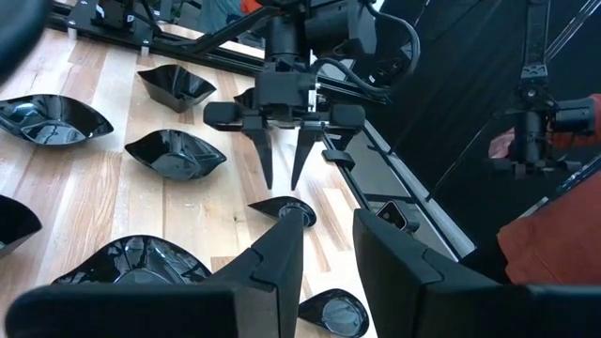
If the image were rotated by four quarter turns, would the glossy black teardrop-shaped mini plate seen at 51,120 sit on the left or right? left
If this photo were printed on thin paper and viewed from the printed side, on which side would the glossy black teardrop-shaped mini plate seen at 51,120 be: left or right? left
